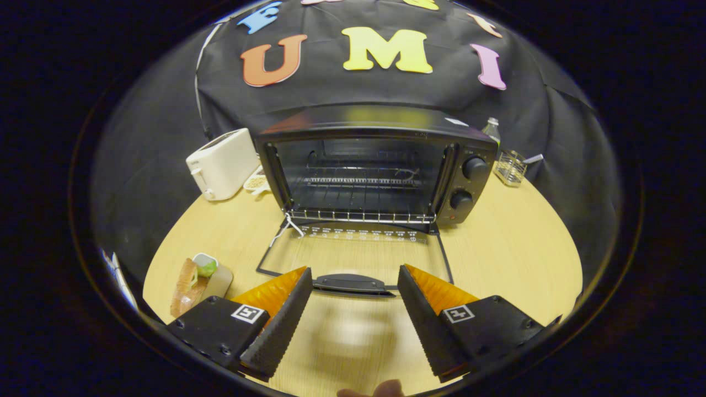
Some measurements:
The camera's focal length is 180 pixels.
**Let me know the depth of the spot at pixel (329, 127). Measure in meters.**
0.199m.

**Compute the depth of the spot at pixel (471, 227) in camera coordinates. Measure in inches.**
11.3in.

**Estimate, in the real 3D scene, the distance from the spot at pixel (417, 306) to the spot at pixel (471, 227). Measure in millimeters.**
268mm.

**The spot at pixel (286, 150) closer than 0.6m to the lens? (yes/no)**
Yes.

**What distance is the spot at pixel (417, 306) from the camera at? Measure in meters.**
0.089m.

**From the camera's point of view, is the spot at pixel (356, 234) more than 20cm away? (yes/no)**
Yes.

